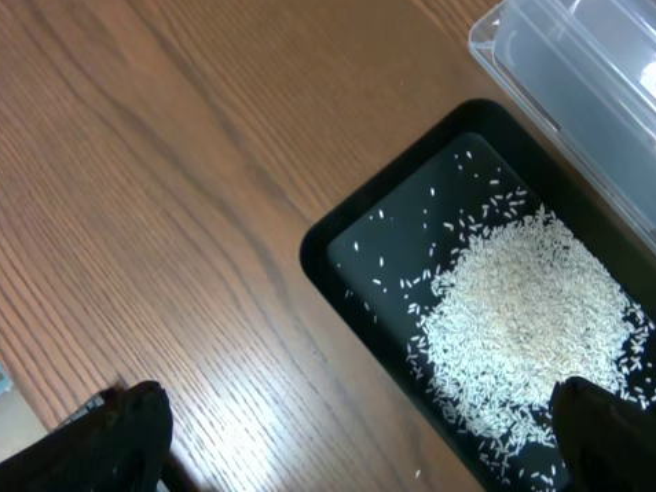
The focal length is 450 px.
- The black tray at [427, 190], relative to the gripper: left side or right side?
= right
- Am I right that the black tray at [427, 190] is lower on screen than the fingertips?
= no
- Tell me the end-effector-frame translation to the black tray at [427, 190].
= 5.4 cm right, 4.4 cm down, 26.5 cm forward
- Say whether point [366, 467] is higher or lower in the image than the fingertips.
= lower
